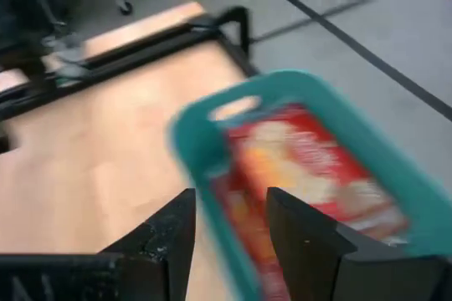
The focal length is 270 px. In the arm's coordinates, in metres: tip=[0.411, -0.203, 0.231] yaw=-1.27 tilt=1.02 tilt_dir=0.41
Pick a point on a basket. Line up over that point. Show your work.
Basket: pixel (439, 229)
Where the gripper would land: (250, 291)
Error right in the image ≈ 0.157 m
Error up in the image ≈ 0.029 m
Image right, in the arm's axes = (cos(yaw), sin(yaw)) = (cos(-1.27), sin(-1.27)) = (0.296, -0.955)
Image up, in the arm's axes = (-sin(yaw), cos(yaw)) = (0.955, 0.296)
Move = error right · image right + error up · image up = 0.157 · (0.296, -0.955) + 0.029 · (0.955, 0.296) = (0.074, -0.141) m
New position = tip + move = (0.411, -0.203) + (0.074, -0.141) = (0.485, -0.344) m
Distance to move = √(0.074² + (-0.141)²) = 0.159 m
Lined up before the move (within 0.02 m)? 0.159 ≥ 0.02, so no
